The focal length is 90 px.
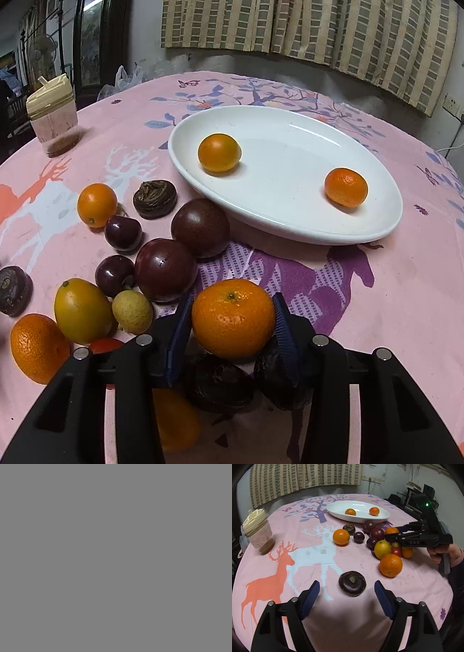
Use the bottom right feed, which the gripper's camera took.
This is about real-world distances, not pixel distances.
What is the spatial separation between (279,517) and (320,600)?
449 millimetres

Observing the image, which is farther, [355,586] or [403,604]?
[355,586]

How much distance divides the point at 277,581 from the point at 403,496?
1.81m

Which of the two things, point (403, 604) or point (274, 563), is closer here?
point (403, 604)

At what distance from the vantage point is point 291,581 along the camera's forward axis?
0.451ft

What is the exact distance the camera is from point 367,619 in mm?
107

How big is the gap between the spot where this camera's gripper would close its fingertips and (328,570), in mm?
46

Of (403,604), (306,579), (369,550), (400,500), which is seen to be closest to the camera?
(403,604)

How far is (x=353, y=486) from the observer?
3.044 ft

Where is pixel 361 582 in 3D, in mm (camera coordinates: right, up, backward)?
(22, -36, -129)

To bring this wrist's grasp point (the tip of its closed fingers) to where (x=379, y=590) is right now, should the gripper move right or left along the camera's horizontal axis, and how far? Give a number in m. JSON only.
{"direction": "right", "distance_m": 0.039}

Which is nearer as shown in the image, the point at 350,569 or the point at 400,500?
the point at 350,569

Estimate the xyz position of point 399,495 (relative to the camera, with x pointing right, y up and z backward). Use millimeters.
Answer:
(930, 1111, -1059)

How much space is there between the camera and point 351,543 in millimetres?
214

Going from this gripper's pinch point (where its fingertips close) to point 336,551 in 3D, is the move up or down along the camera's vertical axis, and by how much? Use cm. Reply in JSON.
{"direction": "up", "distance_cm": 5.1}

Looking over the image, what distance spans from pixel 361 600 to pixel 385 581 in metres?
0.06

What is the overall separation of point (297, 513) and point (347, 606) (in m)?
0.44

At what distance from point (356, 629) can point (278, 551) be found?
24.1 centimetres

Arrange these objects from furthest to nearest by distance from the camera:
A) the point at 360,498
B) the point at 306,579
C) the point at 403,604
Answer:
1. the point at 360,498
2. the point at 306,579
3. the point at 403,604

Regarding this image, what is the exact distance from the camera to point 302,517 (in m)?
0.31

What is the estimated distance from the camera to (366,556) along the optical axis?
0.619 ft

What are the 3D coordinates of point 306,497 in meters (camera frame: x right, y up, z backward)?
(-0.516, 0.783, -0.845)

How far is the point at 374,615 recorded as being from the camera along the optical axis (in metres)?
0.11

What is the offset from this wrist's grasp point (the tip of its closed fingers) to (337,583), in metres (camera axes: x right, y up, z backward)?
(-0.015, -0.006, -0.014)

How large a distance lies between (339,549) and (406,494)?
1803 millimetres

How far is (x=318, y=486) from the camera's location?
2.598 ft

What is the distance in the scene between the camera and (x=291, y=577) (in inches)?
5.61
